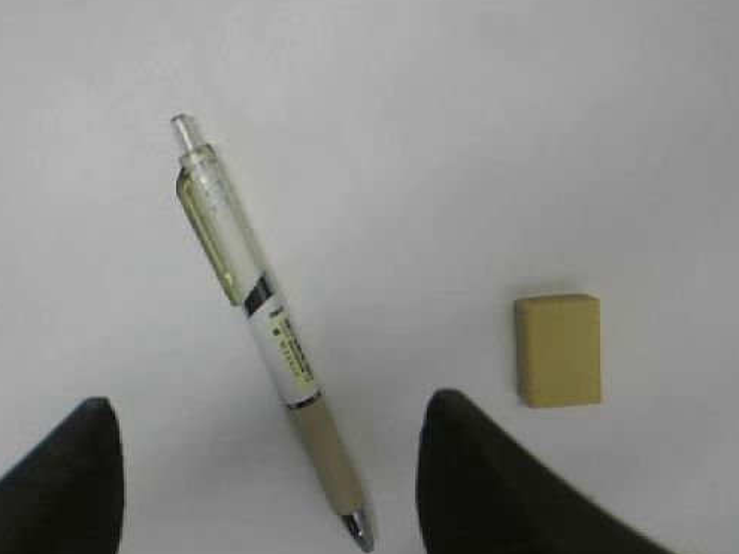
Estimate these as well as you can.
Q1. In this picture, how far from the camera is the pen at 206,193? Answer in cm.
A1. ~21.5 cm

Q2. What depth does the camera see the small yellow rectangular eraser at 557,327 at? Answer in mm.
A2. ~211 mm

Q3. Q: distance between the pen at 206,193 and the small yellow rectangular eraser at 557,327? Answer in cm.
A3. ~10.9 cm

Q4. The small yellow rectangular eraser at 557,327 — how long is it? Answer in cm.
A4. ~3.2 cm

